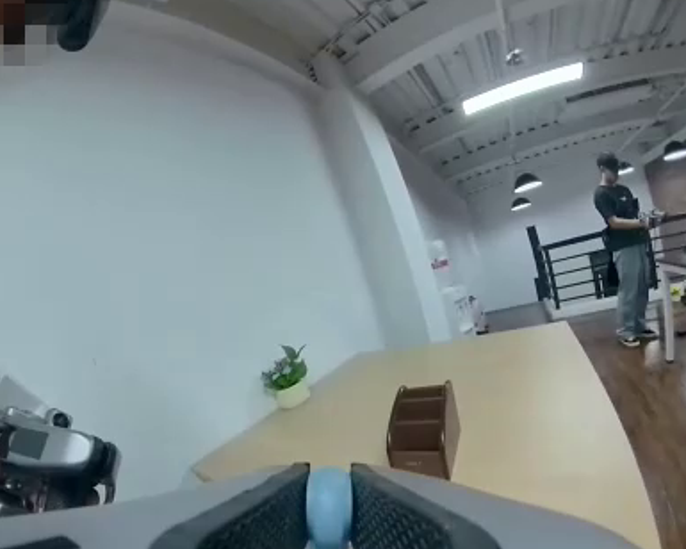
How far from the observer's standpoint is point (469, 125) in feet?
10.950

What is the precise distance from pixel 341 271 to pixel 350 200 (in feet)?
1.962

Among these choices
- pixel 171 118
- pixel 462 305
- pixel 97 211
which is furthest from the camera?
pixel 462 305

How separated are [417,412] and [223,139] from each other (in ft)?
4.300

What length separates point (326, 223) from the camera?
1608mm

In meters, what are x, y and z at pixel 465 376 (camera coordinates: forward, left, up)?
(0.723, -0.372, -0.295)

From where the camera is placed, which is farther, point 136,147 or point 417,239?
point 417,239

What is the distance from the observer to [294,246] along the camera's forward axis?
51.94 inches

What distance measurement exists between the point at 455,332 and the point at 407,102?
2.670m

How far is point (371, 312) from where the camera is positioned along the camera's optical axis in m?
1.726

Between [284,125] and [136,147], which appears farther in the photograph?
[284,125]

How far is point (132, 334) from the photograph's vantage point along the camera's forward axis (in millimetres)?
640

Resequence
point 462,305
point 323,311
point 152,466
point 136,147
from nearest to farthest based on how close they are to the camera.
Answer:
point 152,466 → point 136,147 → point 323,311 → point 462,305

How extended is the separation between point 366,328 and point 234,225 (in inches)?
38.06

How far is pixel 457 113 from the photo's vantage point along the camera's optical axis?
11.040 ft

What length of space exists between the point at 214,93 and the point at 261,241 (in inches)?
32.03

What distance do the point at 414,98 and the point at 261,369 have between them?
336.2 centimetres

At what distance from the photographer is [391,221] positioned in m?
1.798

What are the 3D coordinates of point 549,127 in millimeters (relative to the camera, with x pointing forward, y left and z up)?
(4050, -3653, 2805)

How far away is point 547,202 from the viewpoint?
16.973ft

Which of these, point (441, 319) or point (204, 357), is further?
point (441, 319)

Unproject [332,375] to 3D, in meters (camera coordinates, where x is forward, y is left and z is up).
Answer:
(1.183, 0.049, -0.465)

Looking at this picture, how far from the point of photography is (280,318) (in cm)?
110.7
